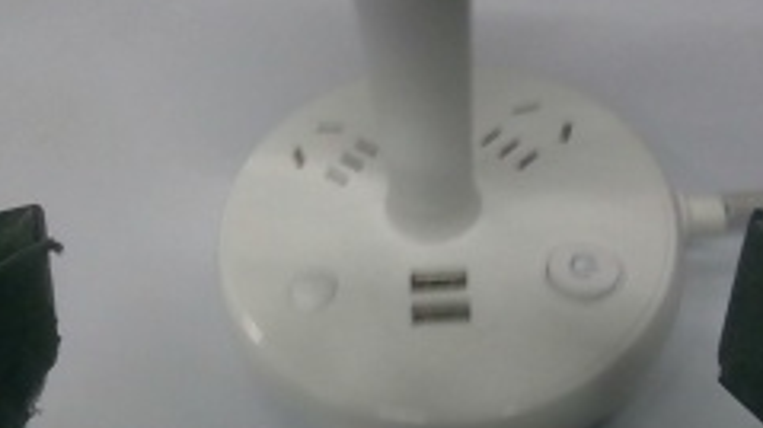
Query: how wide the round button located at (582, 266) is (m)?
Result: 0.016 m
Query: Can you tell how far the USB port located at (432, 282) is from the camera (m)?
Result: 0.166 m
